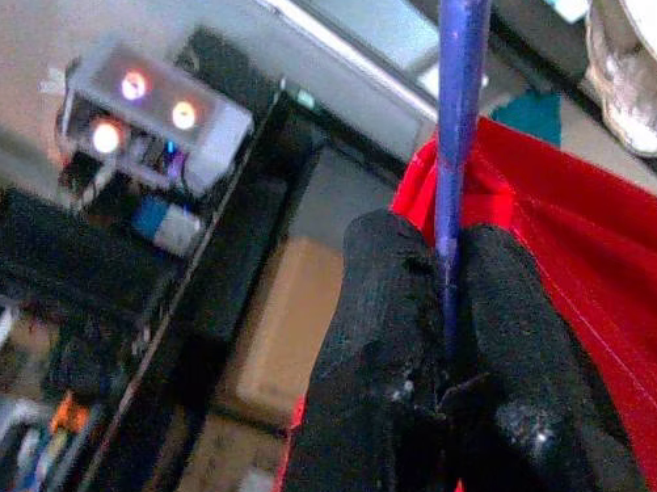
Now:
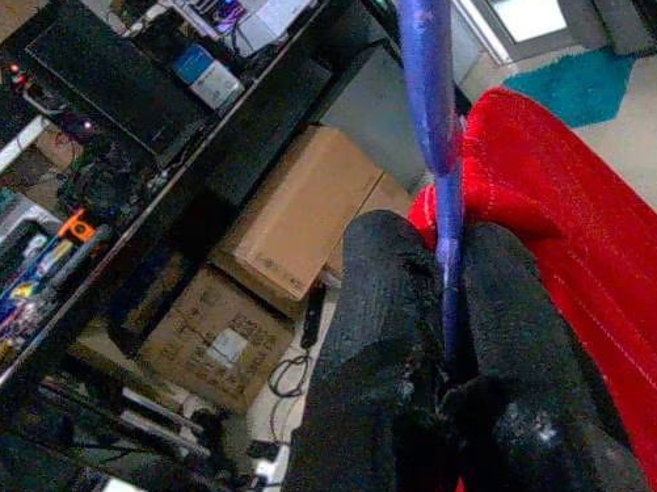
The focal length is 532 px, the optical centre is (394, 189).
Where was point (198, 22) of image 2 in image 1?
[146, 177]
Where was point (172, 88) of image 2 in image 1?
[135, 246]
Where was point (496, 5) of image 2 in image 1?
[417, 79]
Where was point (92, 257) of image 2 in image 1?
[91, 443]
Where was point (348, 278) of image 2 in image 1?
on the gripper
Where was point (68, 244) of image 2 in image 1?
[62, 437]
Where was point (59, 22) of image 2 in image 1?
[10, 216]
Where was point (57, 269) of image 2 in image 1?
[55, 468]
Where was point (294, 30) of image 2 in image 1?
[241, 156]
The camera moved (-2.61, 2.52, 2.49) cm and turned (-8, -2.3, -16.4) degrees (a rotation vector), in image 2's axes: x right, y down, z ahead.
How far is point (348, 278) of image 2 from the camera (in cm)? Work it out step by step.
Same point in image 1: it moves with the camera, so can't triangulate
Depth ≈ 7.5 cm
